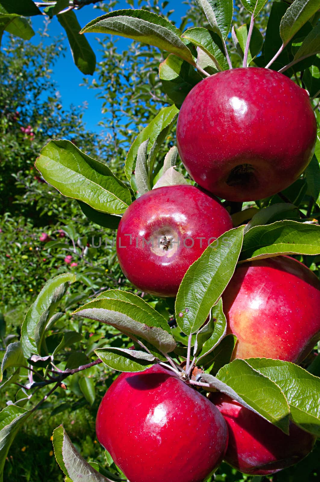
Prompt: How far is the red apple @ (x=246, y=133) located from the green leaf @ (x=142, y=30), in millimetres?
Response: Roughly 87 millimetres.

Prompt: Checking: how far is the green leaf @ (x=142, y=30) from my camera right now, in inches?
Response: The green leaf @ (x=142, y=30) sits about 10.2 inches away.

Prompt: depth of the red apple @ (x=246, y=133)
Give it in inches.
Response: The red apple @ (x=246, y=133) sits about 9.6 inches away.

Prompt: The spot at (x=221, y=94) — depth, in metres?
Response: Somewhere near 0.249 metres.

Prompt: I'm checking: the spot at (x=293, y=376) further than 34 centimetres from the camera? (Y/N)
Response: N

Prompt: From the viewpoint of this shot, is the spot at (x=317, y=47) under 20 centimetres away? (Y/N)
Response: N

